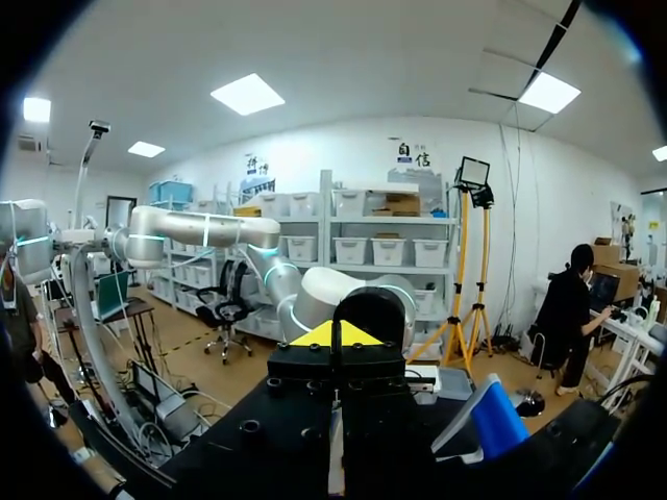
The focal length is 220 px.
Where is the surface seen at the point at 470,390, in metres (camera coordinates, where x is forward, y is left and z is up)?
(0.440, -0.382, -0.424)

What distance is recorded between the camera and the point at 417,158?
7.160ft

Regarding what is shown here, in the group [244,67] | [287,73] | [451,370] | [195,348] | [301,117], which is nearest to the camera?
[451,370]

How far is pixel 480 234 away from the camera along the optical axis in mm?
1969

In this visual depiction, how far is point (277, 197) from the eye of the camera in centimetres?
207.1

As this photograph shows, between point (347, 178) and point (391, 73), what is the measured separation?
4.127ft

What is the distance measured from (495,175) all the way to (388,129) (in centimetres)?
135.7

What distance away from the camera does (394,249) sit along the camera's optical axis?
1781 millimetres

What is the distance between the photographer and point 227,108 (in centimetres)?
196.0

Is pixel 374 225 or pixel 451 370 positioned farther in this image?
pixel 374 225

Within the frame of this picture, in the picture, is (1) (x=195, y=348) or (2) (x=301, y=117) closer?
(1) (x=195, y=348)

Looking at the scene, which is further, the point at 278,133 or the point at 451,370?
the point at 278,133

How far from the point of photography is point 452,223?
1.619 meters

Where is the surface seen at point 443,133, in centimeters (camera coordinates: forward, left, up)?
(208.3, -120.6, 124.9)

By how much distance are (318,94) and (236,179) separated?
5.576ft

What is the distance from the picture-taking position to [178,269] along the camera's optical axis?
2.630 meters

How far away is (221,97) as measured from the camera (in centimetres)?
163.8

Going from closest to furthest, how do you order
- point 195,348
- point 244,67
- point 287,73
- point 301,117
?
point 244,67, point 287,73, point 195,348, point 301,117

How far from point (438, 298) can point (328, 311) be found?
2.073m

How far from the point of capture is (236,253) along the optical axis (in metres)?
2.206

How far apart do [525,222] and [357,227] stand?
201.1cm

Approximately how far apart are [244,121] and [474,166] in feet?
8.571

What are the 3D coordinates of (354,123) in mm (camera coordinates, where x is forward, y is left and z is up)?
(2352, -202, 1431)
